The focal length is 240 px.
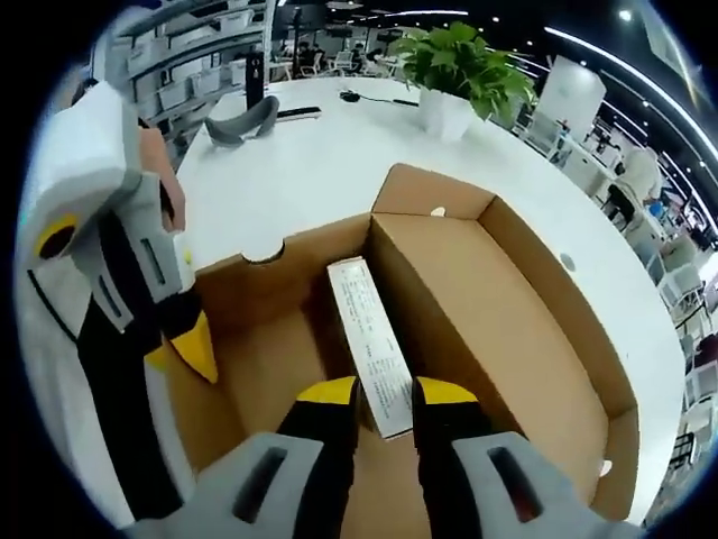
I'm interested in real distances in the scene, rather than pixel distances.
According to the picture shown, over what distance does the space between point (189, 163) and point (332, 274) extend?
10.49 inches

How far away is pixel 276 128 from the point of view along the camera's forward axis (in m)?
0.295

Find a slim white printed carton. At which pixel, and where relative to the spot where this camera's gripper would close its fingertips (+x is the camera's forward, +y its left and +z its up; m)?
[369,343], offset (0.003, 0.015, 0.017)

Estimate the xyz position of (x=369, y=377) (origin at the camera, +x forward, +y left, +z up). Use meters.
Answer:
(0.119, 0.004, -0.055)

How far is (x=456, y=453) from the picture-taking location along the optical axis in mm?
50

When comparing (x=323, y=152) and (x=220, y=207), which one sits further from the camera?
(x=323, y=152)

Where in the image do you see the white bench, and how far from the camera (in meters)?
(313, 157), 0.283 meters

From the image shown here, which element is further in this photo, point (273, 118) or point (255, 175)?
point (273, 118)

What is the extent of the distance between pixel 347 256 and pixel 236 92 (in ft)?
1.657

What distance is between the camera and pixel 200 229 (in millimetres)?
184

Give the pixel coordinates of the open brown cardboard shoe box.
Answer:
(527, 303)

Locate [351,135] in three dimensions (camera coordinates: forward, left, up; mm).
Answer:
(344, 41, 230)

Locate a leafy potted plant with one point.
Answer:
[454,70]

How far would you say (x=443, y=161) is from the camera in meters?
0.404

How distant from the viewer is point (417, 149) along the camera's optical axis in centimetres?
39.0

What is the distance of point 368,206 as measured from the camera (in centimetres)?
27.0

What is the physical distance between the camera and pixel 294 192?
0.242 metres

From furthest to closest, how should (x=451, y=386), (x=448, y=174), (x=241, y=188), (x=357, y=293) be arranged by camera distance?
(x=448, y=174)
(x=241, y=188)
(x=357, y=293)
(x=451, y=386)

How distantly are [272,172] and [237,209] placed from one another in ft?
0.229

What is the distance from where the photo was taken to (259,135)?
0.275 meters
